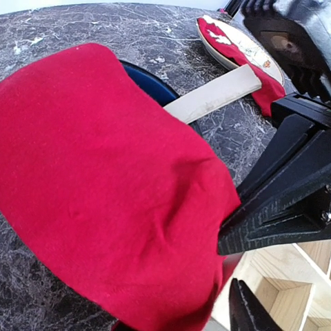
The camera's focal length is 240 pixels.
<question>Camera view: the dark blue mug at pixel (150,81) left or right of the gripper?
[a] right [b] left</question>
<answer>[b]</answer>
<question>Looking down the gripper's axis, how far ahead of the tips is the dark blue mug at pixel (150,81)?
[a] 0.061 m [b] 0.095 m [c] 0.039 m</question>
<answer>[a]</answer>
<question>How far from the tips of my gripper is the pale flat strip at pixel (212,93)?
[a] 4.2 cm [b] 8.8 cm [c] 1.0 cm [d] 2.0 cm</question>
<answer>[b]</answer>
